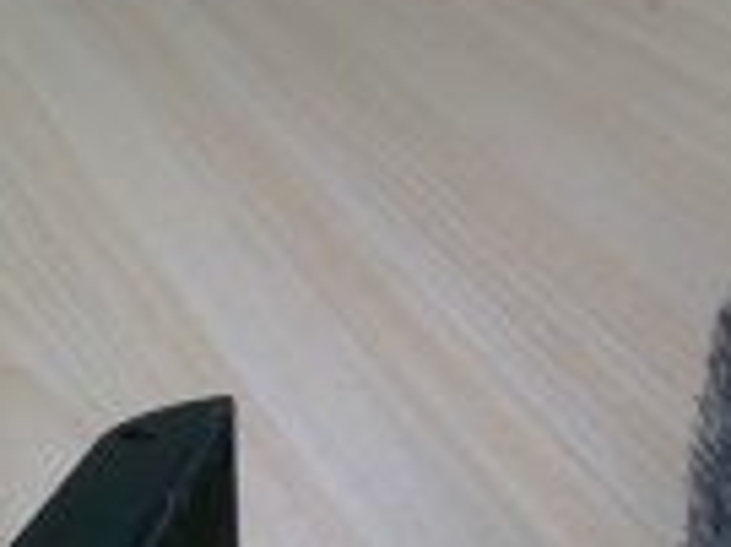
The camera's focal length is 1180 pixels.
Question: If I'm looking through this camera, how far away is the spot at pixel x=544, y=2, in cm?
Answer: 23.0 centimeters

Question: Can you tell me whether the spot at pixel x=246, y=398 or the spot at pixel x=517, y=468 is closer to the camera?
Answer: the spot at pixel x=517, y=468

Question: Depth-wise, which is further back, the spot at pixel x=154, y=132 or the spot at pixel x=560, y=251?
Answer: the spot at pixel x=154, y=132

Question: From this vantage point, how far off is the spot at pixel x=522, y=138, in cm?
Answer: 21.0 centimeters

